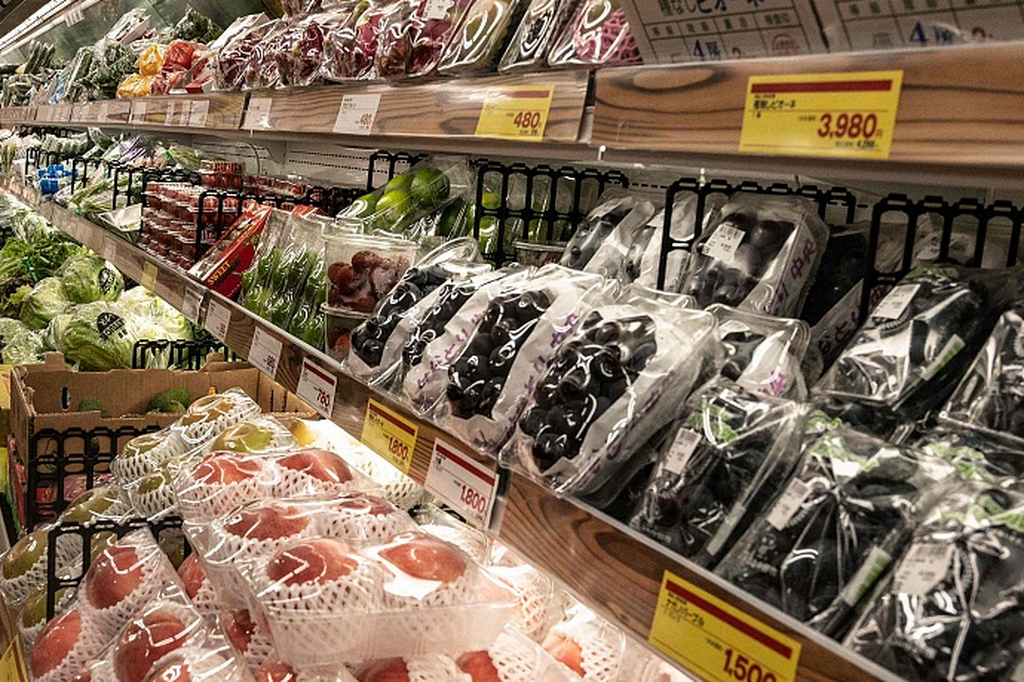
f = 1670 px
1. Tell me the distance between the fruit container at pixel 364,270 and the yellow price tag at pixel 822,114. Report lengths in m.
0.75 m.
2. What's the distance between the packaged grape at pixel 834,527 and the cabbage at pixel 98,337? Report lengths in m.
2.26 m.
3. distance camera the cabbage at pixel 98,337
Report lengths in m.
3.31 m.
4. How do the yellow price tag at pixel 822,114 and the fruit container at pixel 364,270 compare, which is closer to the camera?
The yellow price tag.
